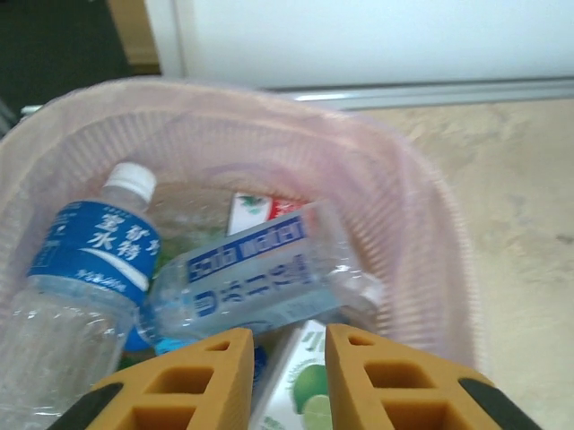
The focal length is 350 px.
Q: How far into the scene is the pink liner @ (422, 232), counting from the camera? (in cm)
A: Roughly 20.2cm.
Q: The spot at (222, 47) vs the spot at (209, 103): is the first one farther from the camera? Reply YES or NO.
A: YES.
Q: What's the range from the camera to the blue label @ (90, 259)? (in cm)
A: I'd say 18.6cm.
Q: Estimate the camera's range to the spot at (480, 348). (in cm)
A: Close to 16.3cm.
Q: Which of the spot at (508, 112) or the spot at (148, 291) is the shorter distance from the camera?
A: The spot at (148, 291) is in front.
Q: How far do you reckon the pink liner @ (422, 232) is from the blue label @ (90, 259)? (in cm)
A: I'd say 18.6cm.
